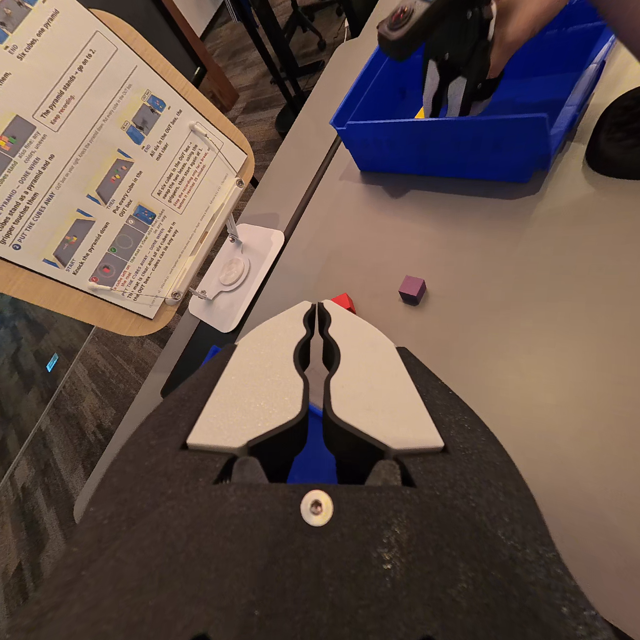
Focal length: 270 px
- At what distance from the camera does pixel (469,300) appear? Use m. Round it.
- About 0.33 metres
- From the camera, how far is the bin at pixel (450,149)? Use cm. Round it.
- About 35 centimetres
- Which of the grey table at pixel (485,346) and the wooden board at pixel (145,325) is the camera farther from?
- The wooden board
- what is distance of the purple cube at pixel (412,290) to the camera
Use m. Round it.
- About 0.34 metres
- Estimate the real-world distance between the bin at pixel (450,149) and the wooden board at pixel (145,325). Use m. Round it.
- About 0.47 metres
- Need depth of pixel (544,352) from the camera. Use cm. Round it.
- About 28 centimetres
